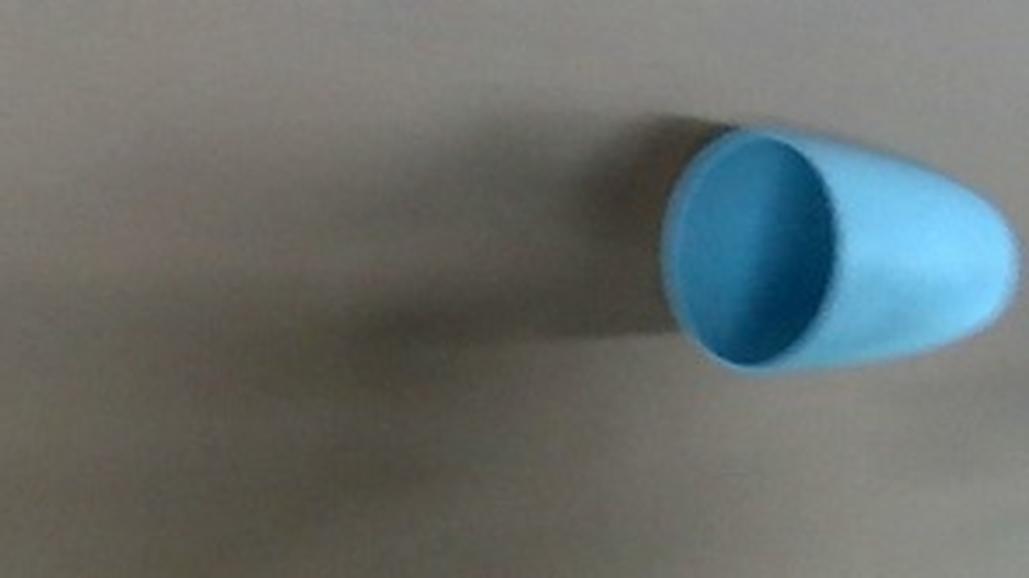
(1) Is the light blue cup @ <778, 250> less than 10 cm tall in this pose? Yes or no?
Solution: yes
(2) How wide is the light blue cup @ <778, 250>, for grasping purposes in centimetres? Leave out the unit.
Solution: 7.1
